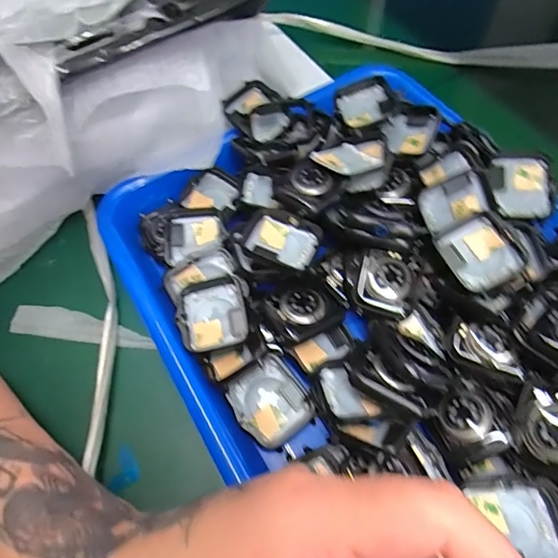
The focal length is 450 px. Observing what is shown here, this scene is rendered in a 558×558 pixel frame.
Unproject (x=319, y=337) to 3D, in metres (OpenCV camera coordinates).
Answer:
(0.024, 0.035, 0.262)

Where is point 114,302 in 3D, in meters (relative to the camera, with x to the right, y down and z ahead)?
(-0.103, 0.015, 0.280)

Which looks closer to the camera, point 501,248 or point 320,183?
point 501,248

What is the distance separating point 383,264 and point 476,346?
6.5 centimetres

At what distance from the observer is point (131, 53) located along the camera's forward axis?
23.6 centimetres

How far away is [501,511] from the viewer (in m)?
0.197

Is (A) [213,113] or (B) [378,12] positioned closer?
(A) [213,113]

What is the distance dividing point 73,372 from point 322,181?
0.204 m

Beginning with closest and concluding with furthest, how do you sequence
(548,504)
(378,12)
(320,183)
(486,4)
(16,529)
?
(16,529) < (548,504) < (320,183) < (378,12) < (486,4)

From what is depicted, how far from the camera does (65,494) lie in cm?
16.3

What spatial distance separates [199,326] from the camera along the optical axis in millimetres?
256

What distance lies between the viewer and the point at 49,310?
0.288 m

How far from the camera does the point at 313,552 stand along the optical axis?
4.59 inches

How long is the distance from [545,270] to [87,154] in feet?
0.898

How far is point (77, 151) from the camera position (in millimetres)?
274

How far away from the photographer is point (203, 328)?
0.837 feet

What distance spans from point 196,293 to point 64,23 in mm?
152

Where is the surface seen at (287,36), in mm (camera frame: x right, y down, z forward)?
(8, -219, 403)

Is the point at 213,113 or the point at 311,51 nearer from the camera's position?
the point at 213,113

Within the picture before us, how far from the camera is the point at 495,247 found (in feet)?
0.797

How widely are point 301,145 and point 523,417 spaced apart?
0.201 meters

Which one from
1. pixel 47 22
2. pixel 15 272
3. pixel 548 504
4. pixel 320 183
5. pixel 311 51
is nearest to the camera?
pixel 548 504

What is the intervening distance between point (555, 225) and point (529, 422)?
117 millimetres
